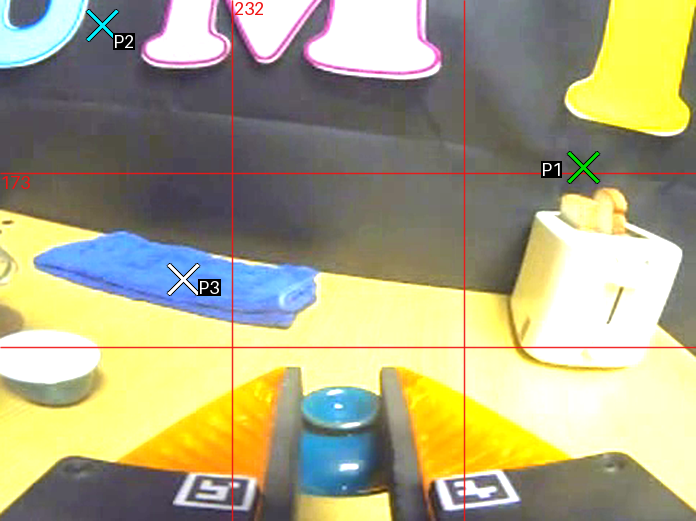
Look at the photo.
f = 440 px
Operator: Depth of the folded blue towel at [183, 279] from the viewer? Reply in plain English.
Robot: Depth: 47.0 cm.
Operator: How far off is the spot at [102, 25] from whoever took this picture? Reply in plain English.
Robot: About 44.7 cm from the camera.
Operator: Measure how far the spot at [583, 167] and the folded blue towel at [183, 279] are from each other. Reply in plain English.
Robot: Roughly 49.4 cm in a straight line.
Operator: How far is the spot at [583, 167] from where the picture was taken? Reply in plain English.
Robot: About 46.8 cm.
